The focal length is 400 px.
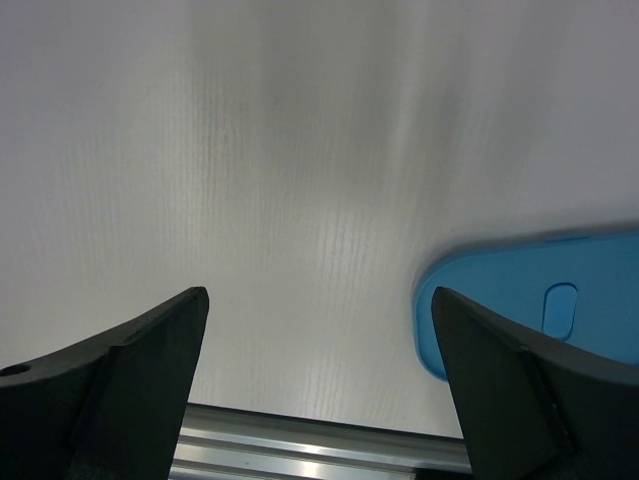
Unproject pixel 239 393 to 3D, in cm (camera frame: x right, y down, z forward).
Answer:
(-6.1, 11.7, 30.2)

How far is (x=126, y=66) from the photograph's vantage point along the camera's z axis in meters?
0.219

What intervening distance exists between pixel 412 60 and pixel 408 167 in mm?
56

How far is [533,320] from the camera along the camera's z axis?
0.256 m

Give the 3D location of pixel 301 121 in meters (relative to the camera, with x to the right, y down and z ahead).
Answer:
(-0.010, -0.066, 0.224)

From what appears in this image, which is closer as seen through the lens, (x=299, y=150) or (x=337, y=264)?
(x=299, y=150)

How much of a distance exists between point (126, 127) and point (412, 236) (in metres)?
0.182

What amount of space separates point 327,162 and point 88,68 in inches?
5.59

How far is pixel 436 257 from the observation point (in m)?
0.250

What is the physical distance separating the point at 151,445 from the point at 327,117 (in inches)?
6.99

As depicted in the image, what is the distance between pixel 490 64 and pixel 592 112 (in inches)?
2.48

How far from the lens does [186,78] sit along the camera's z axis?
0.718 ft

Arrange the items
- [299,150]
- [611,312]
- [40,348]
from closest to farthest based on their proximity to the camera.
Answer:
[299,150] → [611,312] → [40,348]

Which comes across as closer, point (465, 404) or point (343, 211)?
point (465, 404)

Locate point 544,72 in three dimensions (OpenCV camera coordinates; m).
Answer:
(0.118, -0.088, 0.207)

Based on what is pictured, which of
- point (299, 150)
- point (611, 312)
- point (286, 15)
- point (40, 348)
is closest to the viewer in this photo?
point (286, 15)

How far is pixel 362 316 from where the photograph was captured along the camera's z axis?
0.269 metres

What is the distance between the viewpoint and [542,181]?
0.748 ft

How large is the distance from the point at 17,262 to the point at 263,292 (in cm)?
17.0

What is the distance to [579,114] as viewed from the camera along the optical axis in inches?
8.40

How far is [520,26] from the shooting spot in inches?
7.87

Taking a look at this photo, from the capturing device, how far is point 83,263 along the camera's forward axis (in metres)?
0.268

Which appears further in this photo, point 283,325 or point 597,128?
point 283,325
